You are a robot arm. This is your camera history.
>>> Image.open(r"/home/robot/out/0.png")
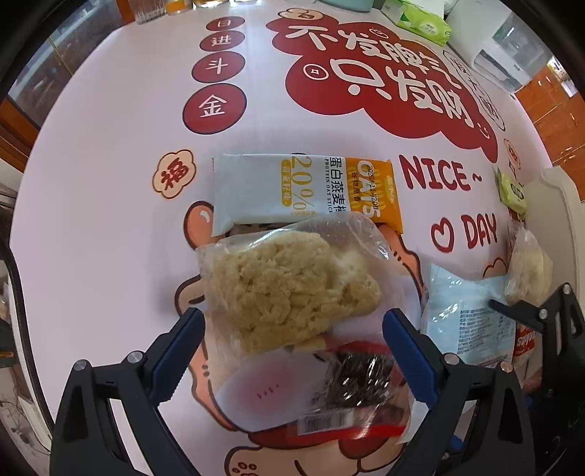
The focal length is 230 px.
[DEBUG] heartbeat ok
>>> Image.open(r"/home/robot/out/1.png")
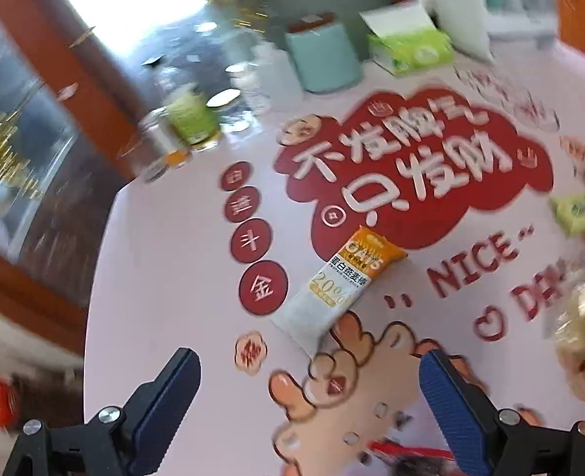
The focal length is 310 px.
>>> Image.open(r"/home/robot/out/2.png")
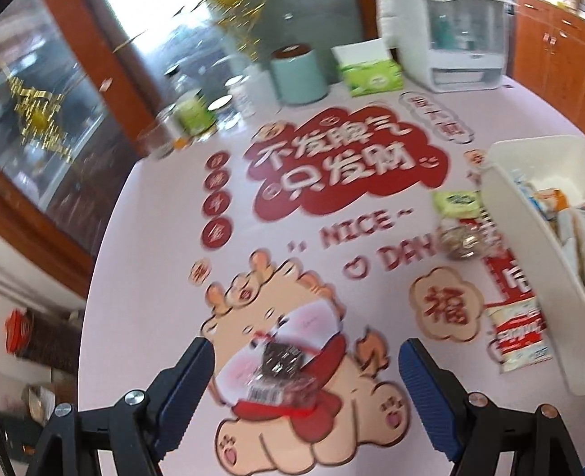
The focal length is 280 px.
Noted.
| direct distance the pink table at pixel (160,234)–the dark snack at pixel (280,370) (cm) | 32 |
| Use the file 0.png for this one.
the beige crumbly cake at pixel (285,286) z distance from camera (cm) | 10 |
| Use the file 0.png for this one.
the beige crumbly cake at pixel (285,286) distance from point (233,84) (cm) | 18 |
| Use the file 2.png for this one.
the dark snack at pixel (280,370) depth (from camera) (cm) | 26 |
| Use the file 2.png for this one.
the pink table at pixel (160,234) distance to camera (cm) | 45 |
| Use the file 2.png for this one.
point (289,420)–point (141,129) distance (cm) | 73 |
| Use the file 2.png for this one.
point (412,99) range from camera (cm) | 51 |
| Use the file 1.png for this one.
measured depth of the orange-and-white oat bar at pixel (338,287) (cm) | 25 |
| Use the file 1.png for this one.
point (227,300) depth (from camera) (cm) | 31 |
